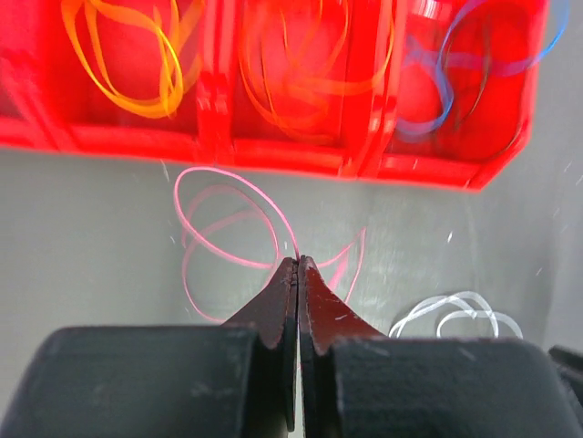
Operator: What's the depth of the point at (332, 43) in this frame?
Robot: ~31.9 cm
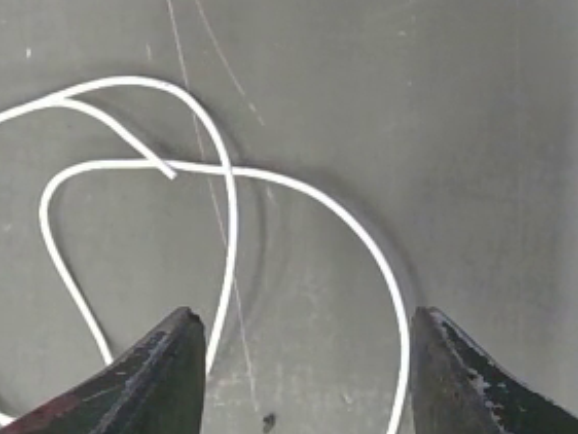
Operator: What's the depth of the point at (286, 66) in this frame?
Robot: ~18.9 cm
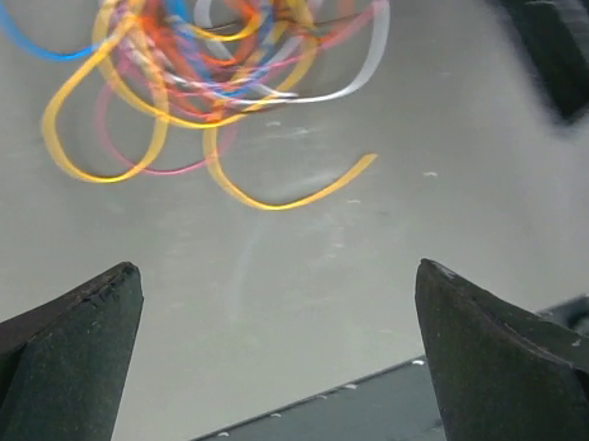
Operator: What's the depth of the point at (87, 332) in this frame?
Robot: ~10.6 cm
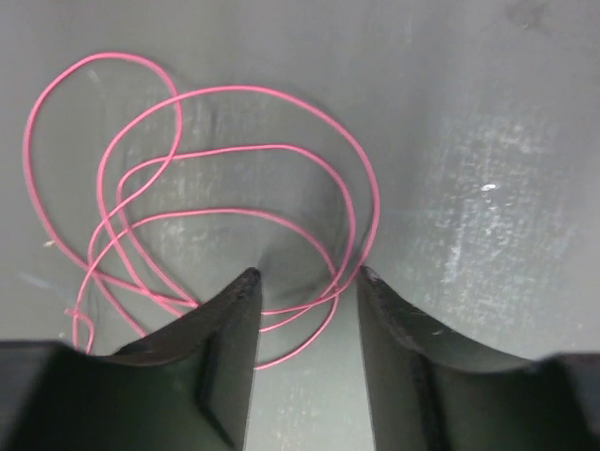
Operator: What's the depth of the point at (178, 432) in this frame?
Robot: ~6.2 cm
